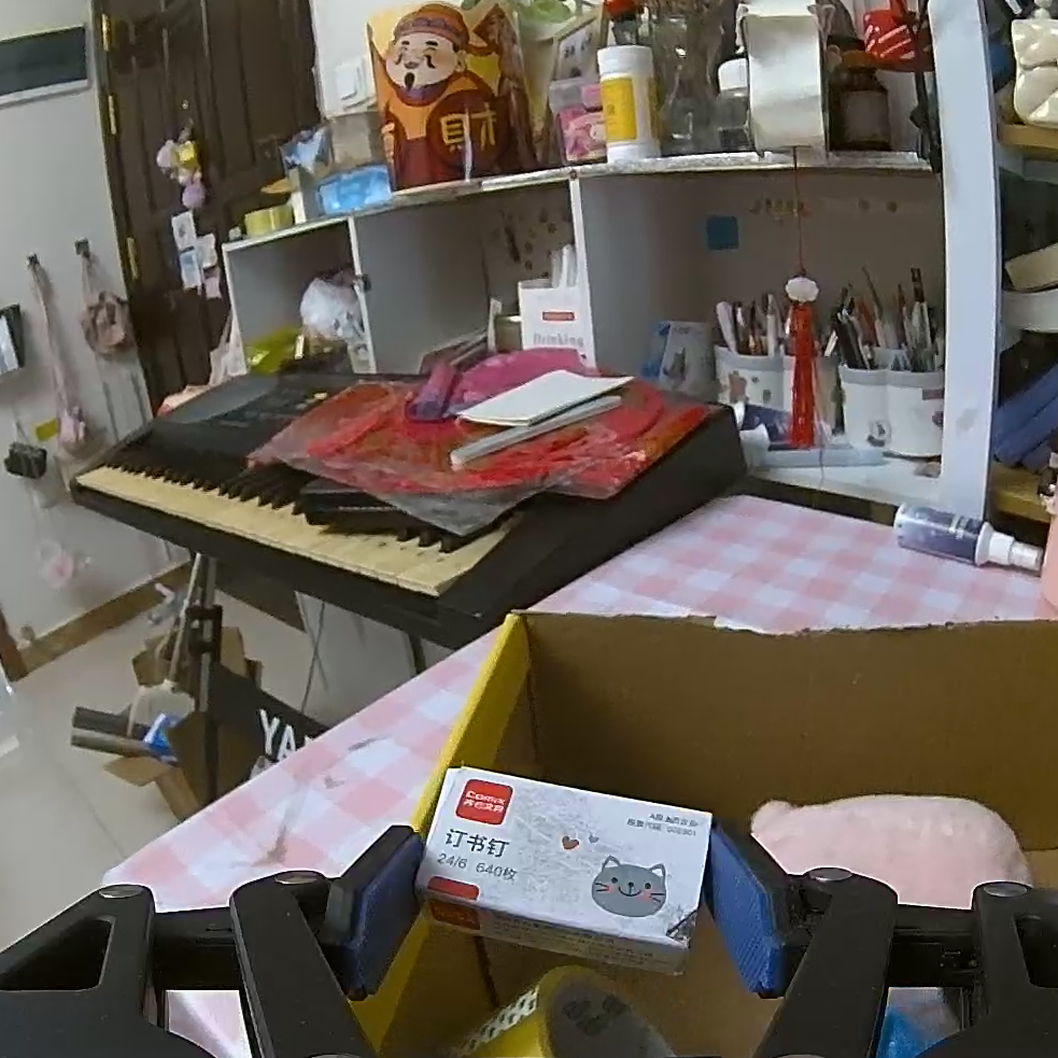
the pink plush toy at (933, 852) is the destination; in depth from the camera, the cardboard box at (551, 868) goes farther
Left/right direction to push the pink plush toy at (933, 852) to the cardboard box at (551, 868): left.
